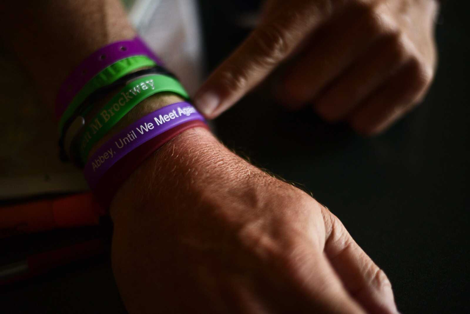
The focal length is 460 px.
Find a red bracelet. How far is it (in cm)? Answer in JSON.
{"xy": [134, 161], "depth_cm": 22.2}
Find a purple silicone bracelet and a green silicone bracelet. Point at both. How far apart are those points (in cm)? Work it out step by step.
Purple silicone bracelet: at (138, 137), depth ≈ 22.2 cm
Green silicone bracelet: at (125, 106), depth ≈ 22.9 cm
Difference across the image ≈ 1.8 cm
Depth difference = 22.9 - 22.2 = 0.7 cm
Total distance = sqrt(difference across the image^2 + depth difference^2) = sqrt(1.8^2 + 0.7^2) = 1.9 cm
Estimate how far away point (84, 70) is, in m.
0.242
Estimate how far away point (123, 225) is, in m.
0.219
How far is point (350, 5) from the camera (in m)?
0.286
